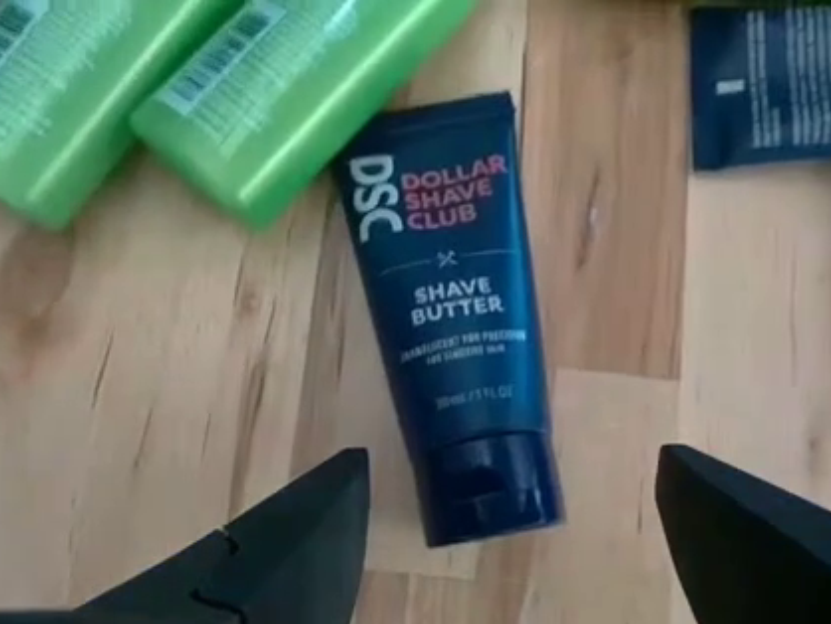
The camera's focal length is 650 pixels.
the dark blue shave-butter tube width, estimated	0.033 meters
depth reading for the dark blue shave-butter tube	0.130 meters
